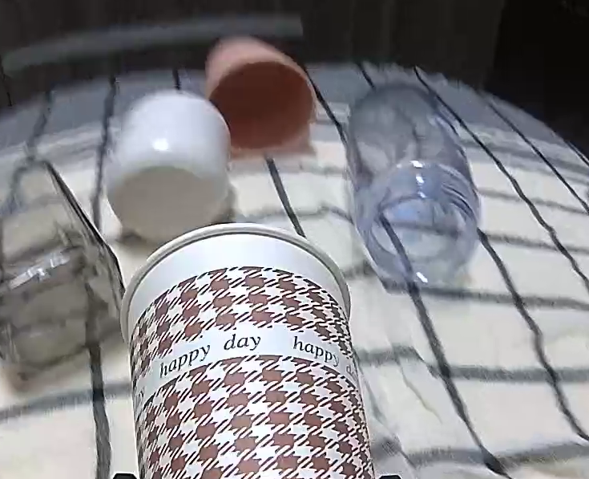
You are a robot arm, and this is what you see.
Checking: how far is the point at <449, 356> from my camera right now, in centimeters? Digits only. 21.5
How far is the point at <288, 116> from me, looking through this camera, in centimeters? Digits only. 33.8
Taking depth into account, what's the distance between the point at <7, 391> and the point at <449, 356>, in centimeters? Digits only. 20.1
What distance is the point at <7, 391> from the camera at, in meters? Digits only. 0.181
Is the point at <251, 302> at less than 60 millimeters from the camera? no
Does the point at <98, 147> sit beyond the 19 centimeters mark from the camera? yes
